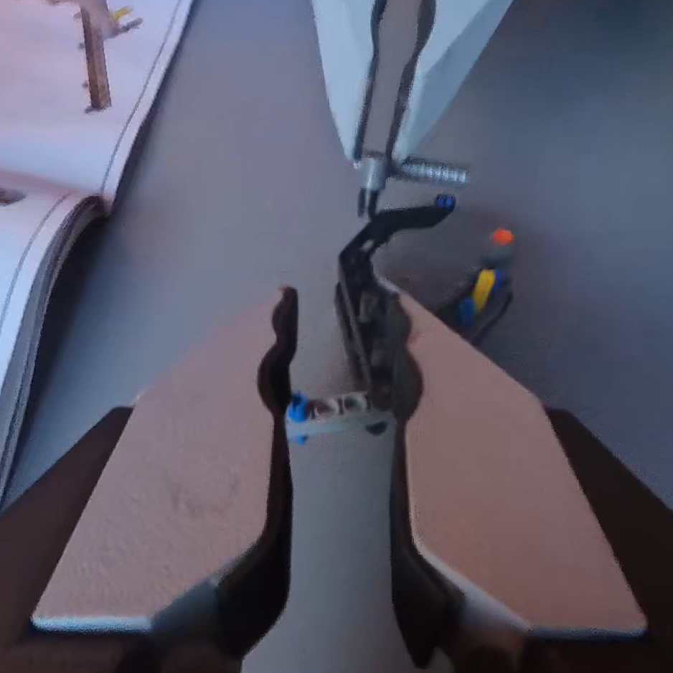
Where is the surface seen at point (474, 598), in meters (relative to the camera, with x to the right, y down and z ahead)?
(0.016, 0.030, 0.066)

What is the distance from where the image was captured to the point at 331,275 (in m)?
0.219

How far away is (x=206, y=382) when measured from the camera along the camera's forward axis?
0.100m

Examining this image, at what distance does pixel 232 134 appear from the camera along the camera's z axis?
24.4 cm

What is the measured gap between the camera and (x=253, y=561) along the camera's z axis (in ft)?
0.229

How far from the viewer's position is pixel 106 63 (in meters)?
0.252

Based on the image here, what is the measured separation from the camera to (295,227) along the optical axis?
0.744ft

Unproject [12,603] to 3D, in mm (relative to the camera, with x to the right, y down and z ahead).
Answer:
(-37, 30, 65)

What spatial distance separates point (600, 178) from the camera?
255 millimetres

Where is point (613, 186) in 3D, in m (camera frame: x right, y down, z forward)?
(0.122, -0.066, 0.254)

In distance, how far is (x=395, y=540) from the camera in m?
0.076

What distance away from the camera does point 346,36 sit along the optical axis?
0.151m
